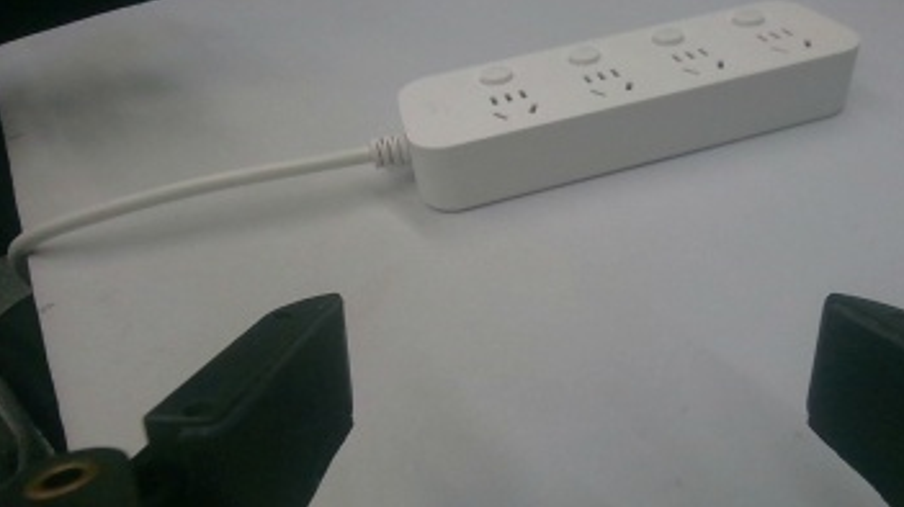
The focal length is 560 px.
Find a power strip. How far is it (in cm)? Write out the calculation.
Position in the image: (526, 124)
Opposite edges: (410, 151), (856, 46)
Span in pixels = sqrt((856 - 410)^2 + (151 - 46)^2) = 458 px
Physical span: about 19.4 cm
Distance = focal length * physical span / span in pixels = 560 * 19.4 / 458 = 23.7 cm
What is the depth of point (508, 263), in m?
0.212
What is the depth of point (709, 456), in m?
0.150
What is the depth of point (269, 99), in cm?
33.5
